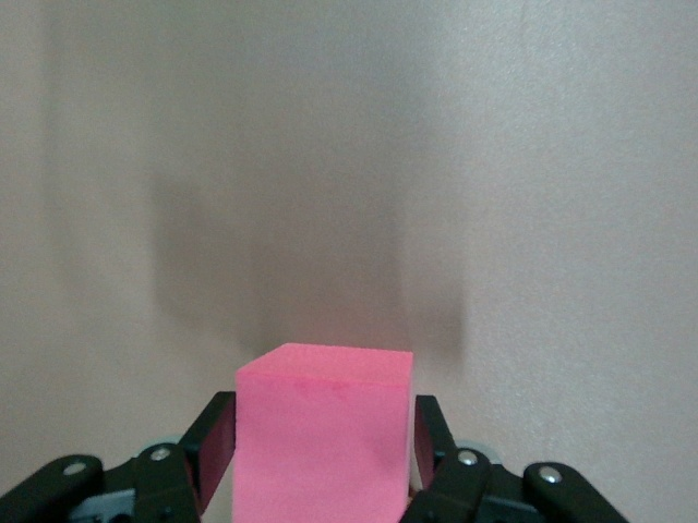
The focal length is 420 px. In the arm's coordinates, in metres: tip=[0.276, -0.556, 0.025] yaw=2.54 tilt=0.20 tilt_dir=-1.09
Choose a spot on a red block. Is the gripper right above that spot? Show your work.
Red block: at (324, 436)
Where the gripper would land: (325, 425)
Offset right in the image ≈ 0.005 m
Offset up in the image ≈ 0.003 m
Image right, in the arm's axes = (cos(yaw), sin(yaw)) = (cos(2.54), sin(2.54)) = (-0.824, 0.566)
Image up, in the arm's axes = (-sin(yaw), cos(yaw)) = (-0.566, -0.824)
Move = offset right × image right + offset up × image up = 0.005 × (-0.824, 0.566) + 0.003 × (-0.566, -0.824) = (-0.006, 0.000) m
Goal = tip + move = (0.276, -0.556) + (-0.006, 0.000) = (0.270, -0.556) m
Distance to move = √((-0.006)² + 0.000²) = 0.006 m
Lined up (within 0.02 m)? 0.006 < 0.02, so yes
